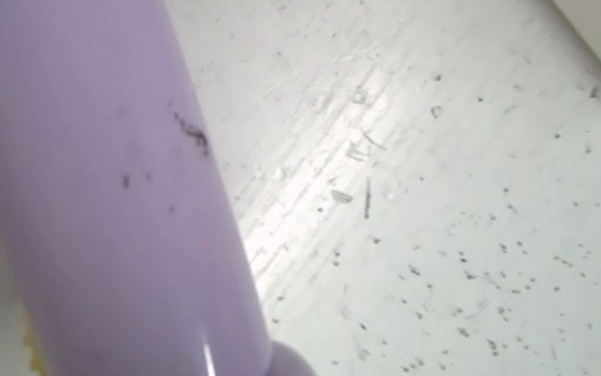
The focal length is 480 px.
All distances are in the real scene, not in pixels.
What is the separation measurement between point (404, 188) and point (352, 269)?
0.027 meters

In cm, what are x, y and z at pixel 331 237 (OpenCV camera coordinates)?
(0.8, 1.3, 14.5)

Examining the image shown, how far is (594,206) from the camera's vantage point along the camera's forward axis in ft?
0.613

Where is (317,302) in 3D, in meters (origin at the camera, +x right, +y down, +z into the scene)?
(0.003, 0.030, 0.148)

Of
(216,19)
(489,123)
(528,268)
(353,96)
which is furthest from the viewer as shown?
(528,268)

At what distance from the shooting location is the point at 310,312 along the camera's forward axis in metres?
0.148

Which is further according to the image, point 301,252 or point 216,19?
point 301,252

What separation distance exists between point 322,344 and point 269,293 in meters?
0.024

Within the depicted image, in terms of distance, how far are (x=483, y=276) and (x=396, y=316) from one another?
0.108 feet

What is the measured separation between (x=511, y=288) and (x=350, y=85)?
0.292ft

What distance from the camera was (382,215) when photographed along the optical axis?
151 millimetres

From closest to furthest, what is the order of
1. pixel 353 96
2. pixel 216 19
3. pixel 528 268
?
pixel 216 19
pixel 353 96
pixel 528 268

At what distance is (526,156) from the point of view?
6.66 inches

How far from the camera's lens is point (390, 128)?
5.73 inches

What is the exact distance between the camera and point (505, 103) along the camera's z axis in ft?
0.528

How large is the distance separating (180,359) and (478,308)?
0.128 m

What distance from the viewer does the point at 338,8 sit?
5.12 inches

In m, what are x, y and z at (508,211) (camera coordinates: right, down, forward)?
(0.064, 0.006, 0.171)

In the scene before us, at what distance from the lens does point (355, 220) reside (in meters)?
0.148

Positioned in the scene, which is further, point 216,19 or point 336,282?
point 336,282

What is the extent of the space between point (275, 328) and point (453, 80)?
0.280 feet

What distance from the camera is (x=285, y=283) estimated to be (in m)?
0.142

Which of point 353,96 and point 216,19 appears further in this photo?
point 353,96
